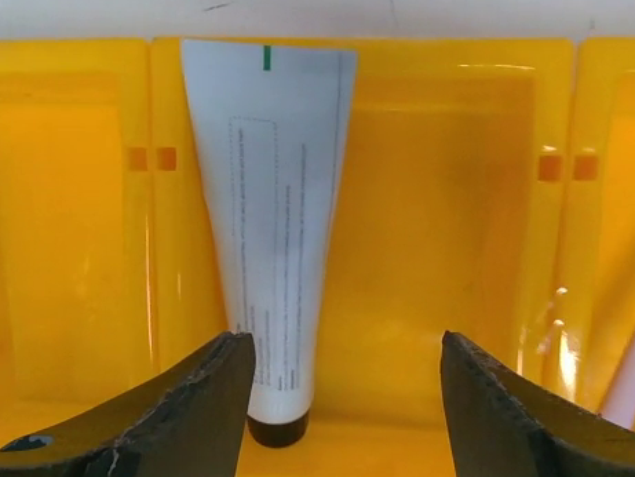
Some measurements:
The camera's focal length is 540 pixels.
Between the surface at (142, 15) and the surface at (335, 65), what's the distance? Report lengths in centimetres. 12.7 cm
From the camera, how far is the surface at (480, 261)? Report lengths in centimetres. 22.5 cm
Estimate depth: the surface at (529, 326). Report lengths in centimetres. 15.4 cm
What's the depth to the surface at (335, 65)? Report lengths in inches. 6.0 in
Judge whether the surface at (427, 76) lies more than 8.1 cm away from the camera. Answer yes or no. Yes
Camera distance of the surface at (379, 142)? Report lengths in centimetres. 22.8 cm
